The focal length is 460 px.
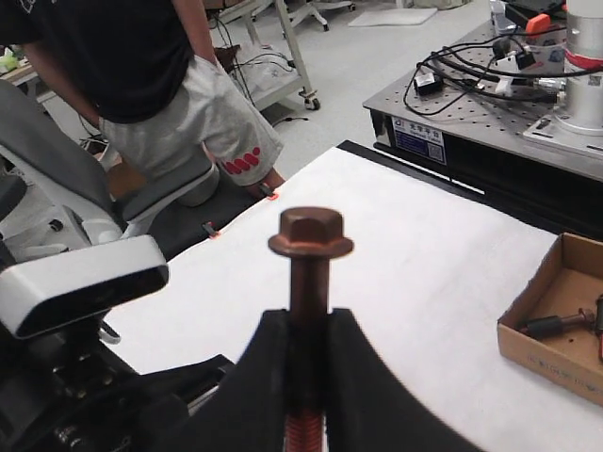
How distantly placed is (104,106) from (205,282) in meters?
0.745

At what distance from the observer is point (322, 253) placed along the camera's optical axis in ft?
0.324

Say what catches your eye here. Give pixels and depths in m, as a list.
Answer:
- box (537,345): 0.417 m
- copper bolt (309,248): 0.100 m

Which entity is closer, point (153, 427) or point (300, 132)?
point (153, 427)

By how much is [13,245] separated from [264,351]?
8.408 feet

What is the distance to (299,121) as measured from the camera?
88.27 inches

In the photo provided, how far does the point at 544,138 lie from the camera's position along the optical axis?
1.941ft

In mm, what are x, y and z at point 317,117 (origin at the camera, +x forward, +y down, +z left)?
(2219, -425, -49)

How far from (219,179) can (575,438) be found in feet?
3.717

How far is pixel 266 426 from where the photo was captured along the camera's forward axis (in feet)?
0.227

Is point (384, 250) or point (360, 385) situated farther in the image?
point (384, 250)

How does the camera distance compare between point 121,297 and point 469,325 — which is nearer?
point 121,297

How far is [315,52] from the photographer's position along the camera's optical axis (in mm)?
2840

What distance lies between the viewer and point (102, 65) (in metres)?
1.128

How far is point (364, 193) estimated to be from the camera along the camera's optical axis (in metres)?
0.739

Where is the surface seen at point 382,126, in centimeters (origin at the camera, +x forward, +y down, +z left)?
(84.1, -14.4, -13.8)

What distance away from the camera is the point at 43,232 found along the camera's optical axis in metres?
2.246

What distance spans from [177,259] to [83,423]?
57.9 cm
